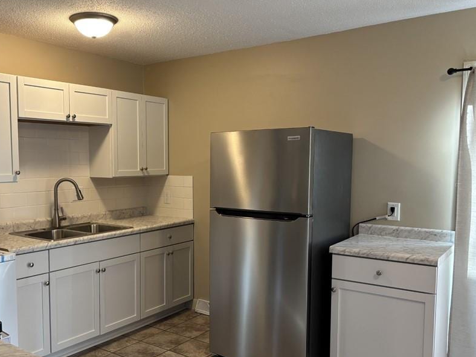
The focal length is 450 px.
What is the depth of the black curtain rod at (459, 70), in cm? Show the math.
Edge pixels: (446, 72), (473, 67)
Real span ≈ 16.7 cm
Apparent span = √((473 − 446)² + (72 − 67)²) = 27 px
Depth = focal length × real span / apparent span = 450 × 16.7 / 27 = 278.3 cm
